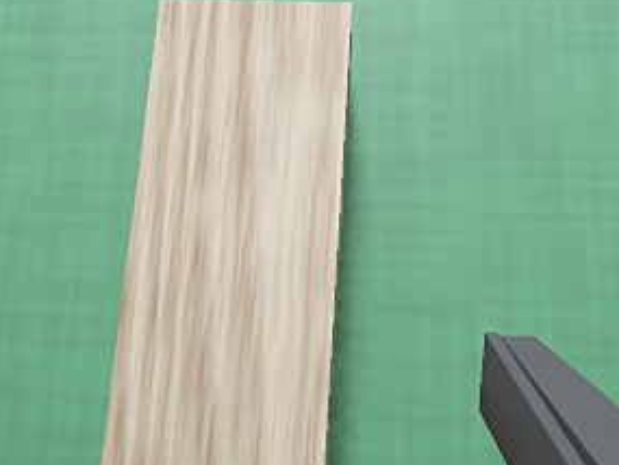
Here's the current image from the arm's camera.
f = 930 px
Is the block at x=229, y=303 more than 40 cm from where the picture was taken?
No

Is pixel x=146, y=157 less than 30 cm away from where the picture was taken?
Yes

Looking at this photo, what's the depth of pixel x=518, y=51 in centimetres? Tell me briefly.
Maybe 18.8 cm.

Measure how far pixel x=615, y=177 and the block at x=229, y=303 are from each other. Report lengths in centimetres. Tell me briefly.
8.0 cm or so.

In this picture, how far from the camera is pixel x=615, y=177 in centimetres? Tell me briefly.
18.0 cm.

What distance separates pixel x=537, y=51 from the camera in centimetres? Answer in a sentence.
The depth is 18.8 cm.

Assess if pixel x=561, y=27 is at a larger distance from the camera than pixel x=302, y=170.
Yes

